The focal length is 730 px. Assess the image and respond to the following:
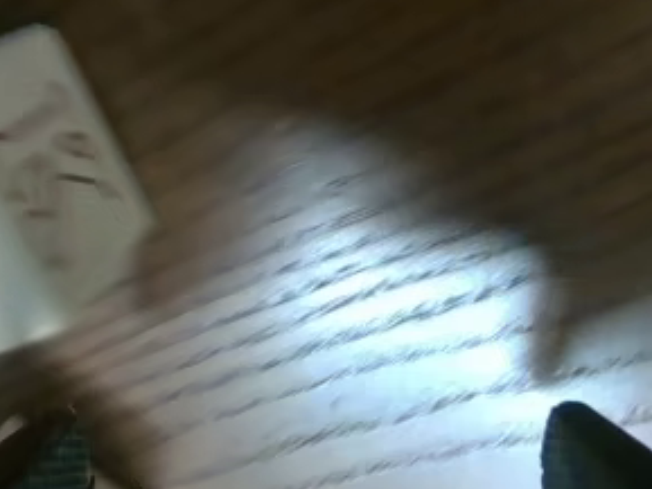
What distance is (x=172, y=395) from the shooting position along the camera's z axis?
4.66 inches

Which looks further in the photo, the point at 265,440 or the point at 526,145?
the point at 265,440

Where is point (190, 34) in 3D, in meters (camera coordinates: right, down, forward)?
(-0.017, -0.026, 0.090)

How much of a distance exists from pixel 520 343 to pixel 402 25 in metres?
0.047

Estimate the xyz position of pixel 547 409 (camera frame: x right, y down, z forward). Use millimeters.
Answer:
(32, 24, 109)

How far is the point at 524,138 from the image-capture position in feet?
0.297

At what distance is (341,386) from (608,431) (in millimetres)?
40

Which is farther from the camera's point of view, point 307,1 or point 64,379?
point 64,379

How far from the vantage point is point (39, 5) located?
9.1 centimetres

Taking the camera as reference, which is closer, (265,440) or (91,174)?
(91,174)

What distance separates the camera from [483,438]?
0.370 feet

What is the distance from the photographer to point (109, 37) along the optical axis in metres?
0.092

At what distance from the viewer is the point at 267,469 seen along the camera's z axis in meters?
0.123

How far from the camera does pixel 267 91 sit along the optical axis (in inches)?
3.63

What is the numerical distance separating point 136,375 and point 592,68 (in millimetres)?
81

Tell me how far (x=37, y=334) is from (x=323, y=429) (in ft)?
0.167

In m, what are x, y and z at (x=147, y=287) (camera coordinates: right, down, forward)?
(-0.027, 0.006, 0.109)

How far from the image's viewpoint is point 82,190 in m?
0.092

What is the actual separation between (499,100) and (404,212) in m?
0.019

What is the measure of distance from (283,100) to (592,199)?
41 millimetres

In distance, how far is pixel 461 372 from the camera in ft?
0.354
